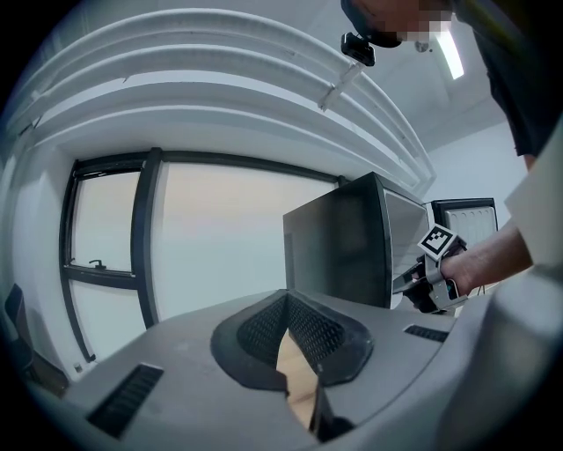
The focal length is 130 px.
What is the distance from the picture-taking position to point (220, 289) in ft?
2.500

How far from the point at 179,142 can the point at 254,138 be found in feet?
1.685

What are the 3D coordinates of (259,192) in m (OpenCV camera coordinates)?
(-0.181, -0.248, 0.981)

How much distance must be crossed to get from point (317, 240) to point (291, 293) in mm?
209

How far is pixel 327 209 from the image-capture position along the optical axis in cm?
26.4

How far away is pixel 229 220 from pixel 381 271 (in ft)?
2.860

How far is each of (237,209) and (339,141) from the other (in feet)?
3.426

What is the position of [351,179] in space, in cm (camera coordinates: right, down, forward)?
(77.1, -52.5, 138.2)

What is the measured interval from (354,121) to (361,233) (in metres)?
1.097

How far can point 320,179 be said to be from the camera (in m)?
1.238

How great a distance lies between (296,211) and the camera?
0.387 metres

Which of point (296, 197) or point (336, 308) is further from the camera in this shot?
point (296, 197)

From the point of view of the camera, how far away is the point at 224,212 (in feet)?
2.814

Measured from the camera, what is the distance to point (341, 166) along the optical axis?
114.5 cm

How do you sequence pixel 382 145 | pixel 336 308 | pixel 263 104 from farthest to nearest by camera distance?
pixel 382 145 → pixel 263 104 → pixel 336 308

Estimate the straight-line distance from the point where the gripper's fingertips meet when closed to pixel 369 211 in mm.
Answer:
156

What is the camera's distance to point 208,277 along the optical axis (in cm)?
74.8

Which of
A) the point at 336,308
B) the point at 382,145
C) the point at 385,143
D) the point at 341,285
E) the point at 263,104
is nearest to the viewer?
the point at 336,308

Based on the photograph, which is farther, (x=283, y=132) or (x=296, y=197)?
(x=296, y=197)

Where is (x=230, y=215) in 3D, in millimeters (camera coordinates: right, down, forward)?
(-366, -67, 868)

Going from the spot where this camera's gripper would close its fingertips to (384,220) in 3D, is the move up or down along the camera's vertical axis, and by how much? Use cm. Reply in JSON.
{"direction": "up", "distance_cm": 6.0}

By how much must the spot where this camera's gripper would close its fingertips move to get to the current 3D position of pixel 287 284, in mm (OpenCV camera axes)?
(4, 150, 327)

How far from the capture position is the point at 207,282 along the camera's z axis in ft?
2.426

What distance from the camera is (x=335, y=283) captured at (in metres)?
0.237

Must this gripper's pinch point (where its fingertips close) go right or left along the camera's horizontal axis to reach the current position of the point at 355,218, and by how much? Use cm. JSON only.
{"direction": "right", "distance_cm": 10.9}

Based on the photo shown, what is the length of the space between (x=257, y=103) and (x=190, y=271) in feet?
3.821

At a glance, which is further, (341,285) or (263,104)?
(263,104)
